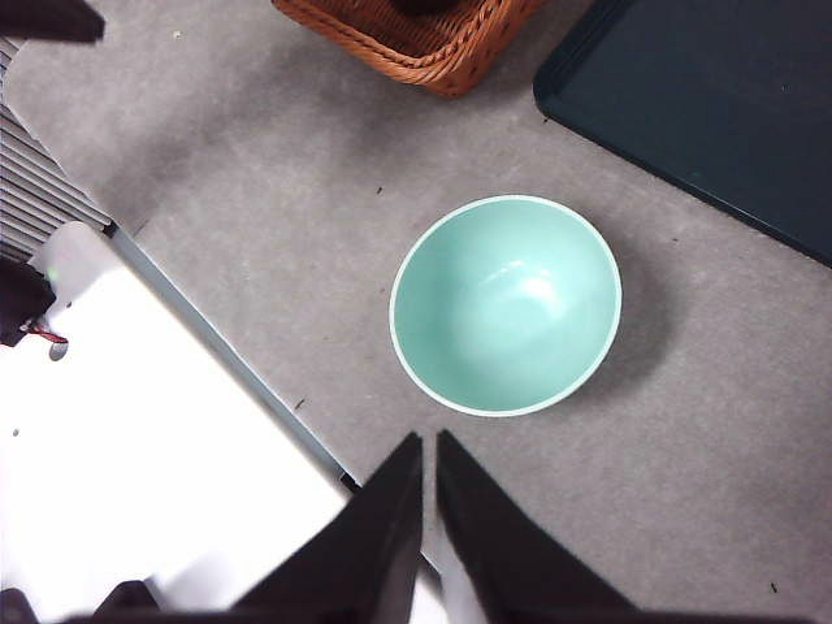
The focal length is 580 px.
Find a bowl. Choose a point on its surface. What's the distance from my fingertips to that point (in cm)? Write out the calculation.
Where the fingertips would meet: at (431, 451), depth ≈ 12.3 cm
Bowl: at (506, 306), depth ≈ 35.3 cm
Forward = object depth − fingertip depth = 35.3 − 12.3 = 23.0 cm
Right of the fingertips ≈ 4.7 cm
Down from the fingertips ≈ -3.2 cm
Total distance = √(forward² + right² + down²) = √(23.0² + 4.7² + (-3.2)²) = 23.7 cm
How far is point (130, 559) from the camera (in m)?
0.383
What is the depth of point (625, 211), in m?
0.351
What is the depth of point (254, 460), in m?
0.376
